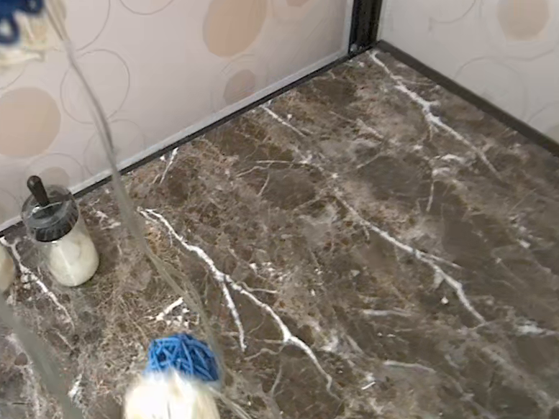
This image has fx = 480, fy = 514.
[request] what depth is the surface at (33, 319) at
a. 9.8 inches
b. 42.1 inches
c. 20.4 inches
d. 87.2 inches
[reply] c. 20.4 inches
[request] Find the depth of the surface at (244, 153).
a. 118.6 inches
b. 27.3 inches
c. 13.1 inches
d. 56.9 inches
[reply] b. 27.3 inches
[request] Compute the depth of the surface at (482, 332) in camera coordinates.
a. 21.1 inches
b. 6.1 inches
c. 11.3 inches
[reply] a. 21.1 inches
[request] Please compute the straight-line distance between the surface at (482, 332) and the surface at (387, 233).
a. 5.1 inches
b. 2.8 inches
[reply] a. 5.1 inches
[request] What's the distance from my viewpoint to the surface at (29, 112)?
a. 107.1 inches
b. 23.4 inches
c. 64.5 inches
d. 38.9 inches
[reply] b. 23.4 inches
